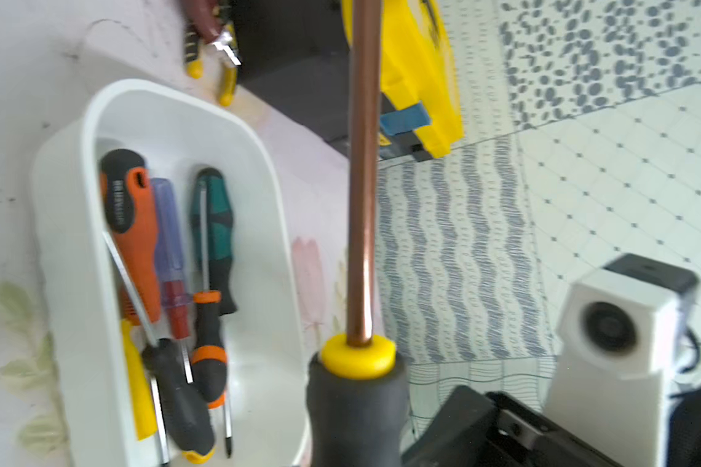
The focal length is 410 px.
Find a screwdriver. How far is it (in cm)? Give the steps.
Location: (210, 361)
Opposite edges: (205, 169), (212, 407)
Apparent size = sqrt((212 - 205)**2 + (407 - 169)**2) = 238 px
True size ~ 16.8 cm
Depth = focal length * true size / apparent size = 410 * 16.8 / 238 = 28.9 cm
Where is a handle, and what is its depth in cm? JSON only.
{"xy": [186, 414], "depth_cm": 26.6}
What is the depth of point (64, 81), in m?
0.255
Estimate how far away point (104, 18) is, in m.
0.288
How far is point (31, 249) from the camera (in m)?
0.223
